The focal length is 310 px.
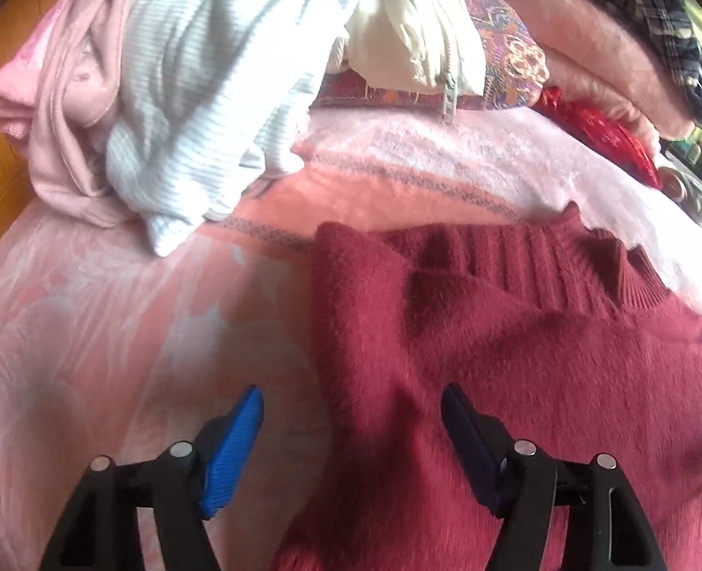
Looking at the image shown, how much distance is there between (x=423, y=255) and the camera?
0.185m

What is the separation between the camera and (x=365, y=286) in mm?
148

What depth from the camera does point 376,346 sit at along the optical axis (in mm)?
132

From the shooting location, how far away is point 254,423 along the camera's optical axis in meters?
0.101

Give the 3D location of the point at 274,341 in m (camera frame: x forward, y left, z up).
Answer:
(0.168, 0.044, -0.031)

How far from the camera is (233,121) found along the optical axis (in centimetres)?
15.9

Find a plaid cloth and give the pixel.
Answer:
[671,32]

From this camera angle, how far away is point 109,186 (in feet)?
0.731

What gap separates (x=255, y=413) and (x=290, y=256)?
12.1cm

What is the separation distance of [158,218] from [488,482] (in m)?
0.240

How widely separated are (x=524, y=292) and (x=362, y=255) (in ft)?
0.351

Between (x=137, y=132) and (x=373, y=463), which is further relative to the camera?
(x=137, y=132)

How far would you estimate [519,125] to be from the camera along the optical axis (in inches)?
14.51

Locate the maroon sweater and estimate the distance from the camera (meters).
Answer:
(526,366), 0.131 meters

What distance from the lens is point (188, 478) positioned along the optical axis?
0.191 feet

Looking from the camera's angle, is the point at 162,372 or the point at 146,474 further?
the point at 162,372

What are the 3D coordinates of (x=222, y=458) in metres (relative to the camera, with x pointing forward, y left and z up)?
(0.071, 0.037, -0.049)

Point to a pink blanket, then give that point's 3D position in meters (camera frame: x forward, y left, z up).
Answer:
[103, 316], at (0.173, 0.186, -0.019)

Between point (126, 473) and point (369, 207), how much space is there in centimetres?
22.1

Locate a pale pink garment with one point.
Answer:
(68, 92)

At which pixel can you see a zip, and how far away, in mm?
[449,98], 225 mm

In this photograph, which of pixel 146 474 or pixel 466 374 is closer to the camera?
pixel 146 474
